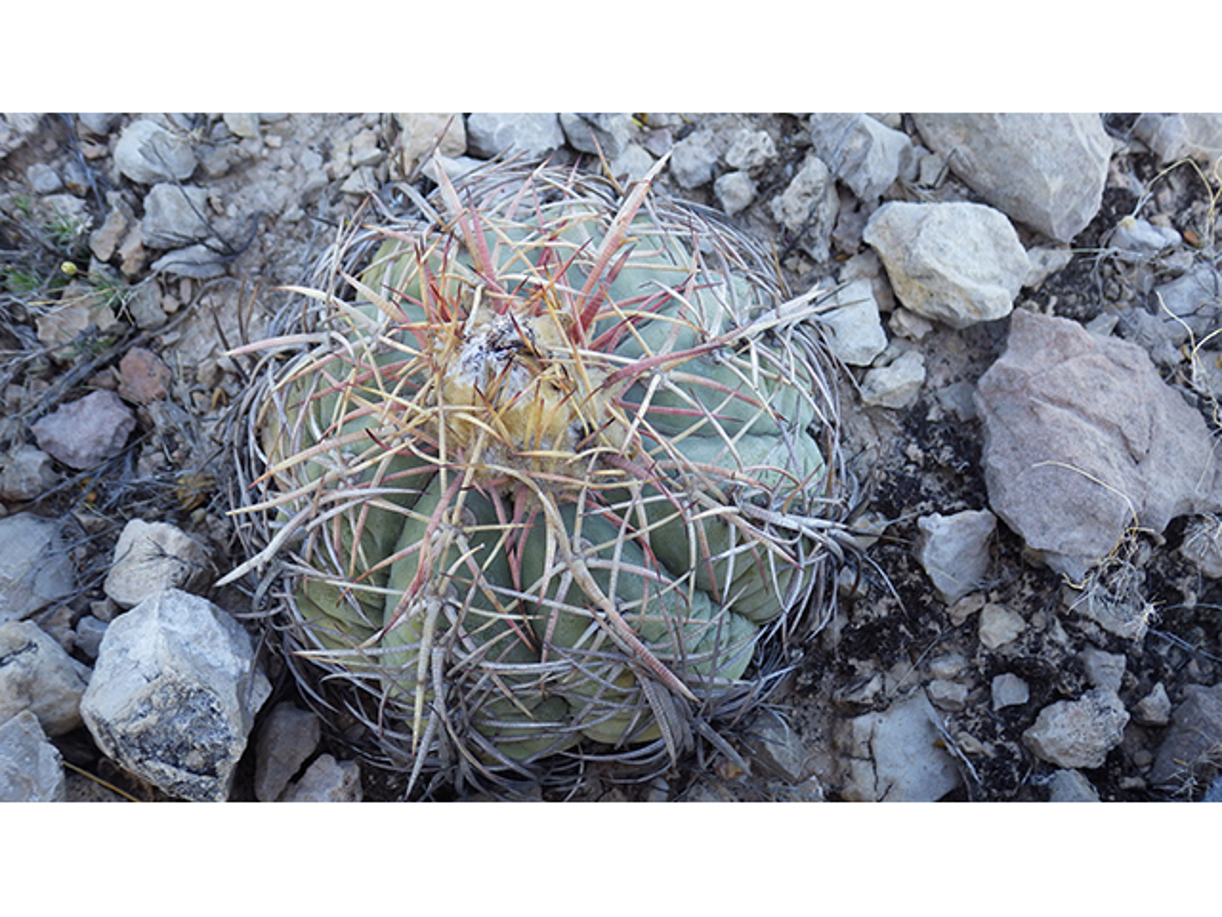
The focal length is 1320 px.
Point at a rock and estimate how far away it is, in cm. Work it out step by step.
Position in the image: (176, 694)
Endpoints: (167, 591), (186, 797)
Span in pixels = √((186 - 167)² + (797 - 591)²) = 207 px
Real span ≈ 6.5 cm
Depth = focal length × real span / span in pixels = 1320 × 6.5 / 207 = 41.4 cm
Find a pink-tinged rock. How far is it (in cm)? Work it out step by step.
Position in the image: (86, 430)
Endpoints: (39, 446), (134, 415)
Span in pixels = √((134 - 39)² + (446 - 415)²) = 100 px
Real span ≈ 3.8 cm
Depth = focal length × real span / span in pixels = 1320 × 3.8 / 100 = 50.2 cm
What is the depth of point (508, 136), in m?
0.520
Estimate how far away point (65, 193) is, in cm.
51.7
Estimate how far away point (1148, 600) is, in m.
0.466
